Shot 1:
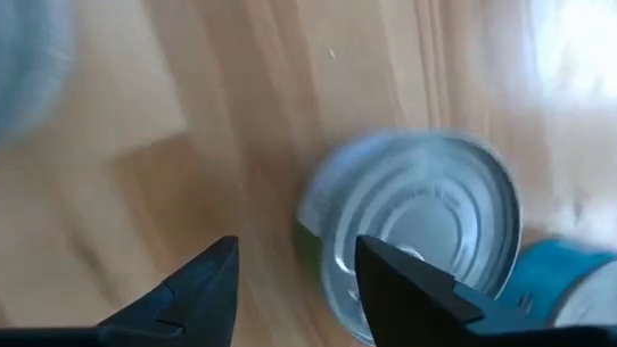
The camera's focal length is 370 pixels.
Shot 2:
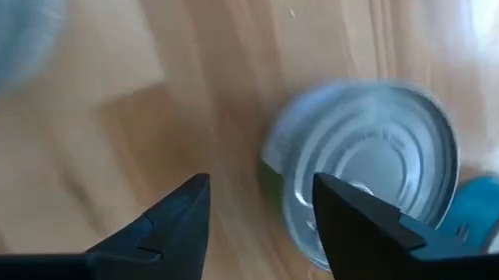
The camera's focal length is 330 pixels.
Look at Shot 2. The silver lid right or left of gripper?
right

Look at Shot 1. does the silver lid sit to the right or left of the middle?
right

